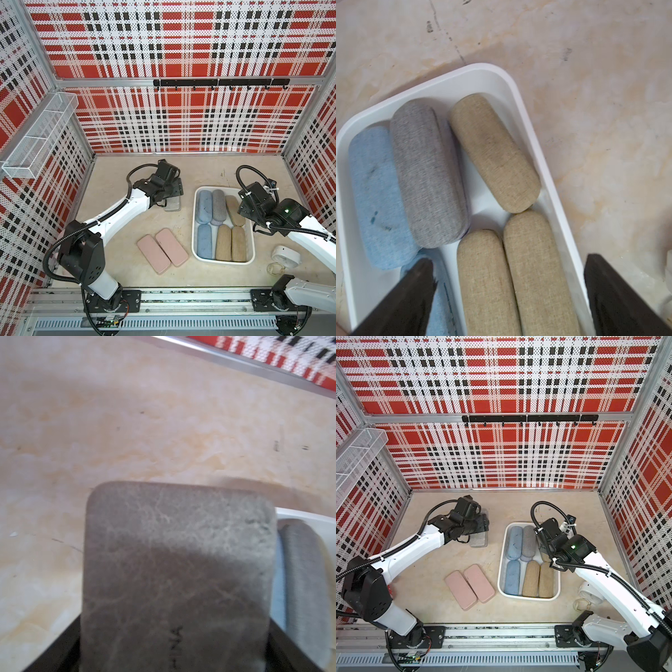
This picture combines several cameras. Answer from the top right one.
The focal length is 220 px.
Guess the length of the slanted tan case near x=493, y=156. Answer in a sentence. I'd guess 16.4 centimeters.
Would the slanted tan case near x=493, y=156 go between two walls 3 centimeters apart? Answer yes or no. No.
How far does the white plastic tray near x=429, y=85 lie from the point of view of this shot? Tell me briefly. 28.1 centimeters.
